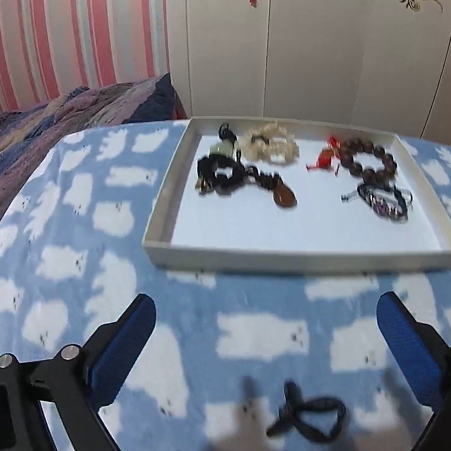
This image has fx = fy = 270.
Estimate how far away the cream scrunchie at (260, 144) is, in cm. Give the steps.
Actual size ≈ 8.3 cm
Edge pixels: (237, 141), (296, 144)
Size in the image = √((296 − 237)² + (144 − 141)²) = 59 px
Depth = focal length × actual size / size in the image = 270 × 8.3 / 59 = 38.0 cm
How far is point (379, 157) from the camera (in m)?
0.39
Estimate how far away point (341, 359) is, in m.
0.20
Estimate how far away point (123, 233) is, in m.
0.26
